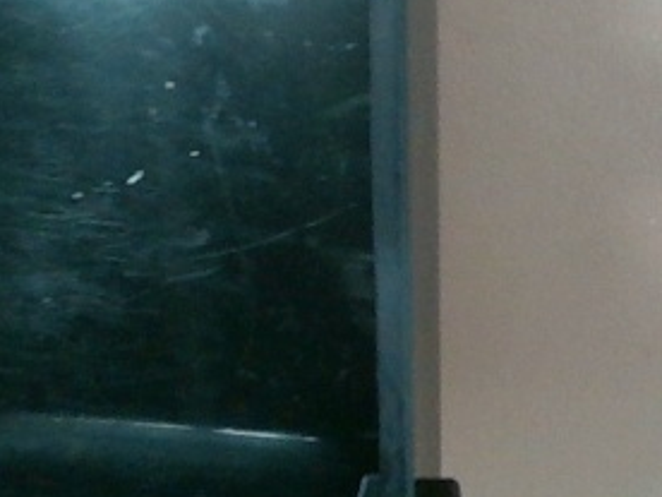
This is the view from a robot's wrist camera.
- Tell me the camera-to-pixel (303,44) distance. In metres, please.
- It's 0.208 m away.
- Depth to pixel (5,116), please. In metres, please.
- The depth is 0.232 m.
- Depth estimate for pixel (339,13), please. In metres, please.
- 0.203 m.
